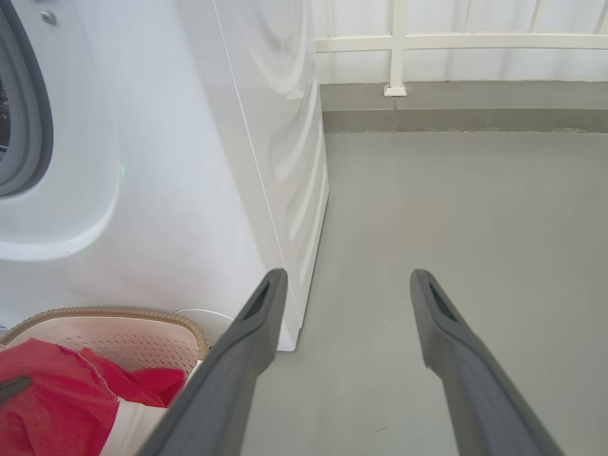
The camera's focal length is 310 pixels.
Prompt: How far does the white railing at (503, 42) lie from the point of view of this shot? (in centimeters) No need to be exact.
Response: roughly 80 centimeters

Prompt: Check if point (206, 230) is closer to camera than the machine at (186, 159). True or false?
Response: false

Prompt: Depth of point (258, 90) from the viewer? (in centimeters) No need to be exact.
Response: roughly 28 centimeters

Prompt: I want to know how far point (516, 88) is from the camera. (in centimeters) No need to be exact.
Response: roughly 93 centimeters

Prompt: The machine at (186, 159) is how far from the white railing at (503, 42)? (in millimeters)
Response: roughly 975 millimeters

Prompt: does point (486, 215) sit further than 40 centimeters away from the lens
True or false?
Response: true

